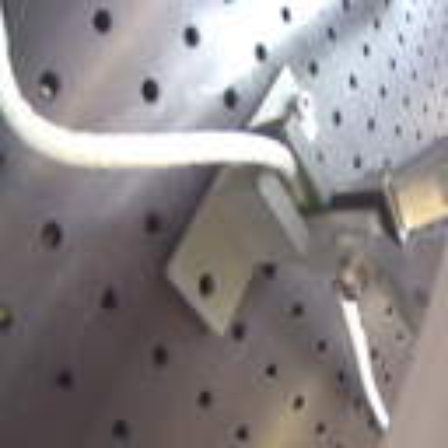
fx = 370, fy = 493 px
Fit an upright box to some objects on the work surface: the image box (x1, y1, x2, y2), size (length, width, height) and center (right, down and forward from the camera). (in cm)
- gray metal bracket: [164, 66, 332, 336]; [8.7, 3.1, 3.0]; [1.9, -1.0, 13.6] cm

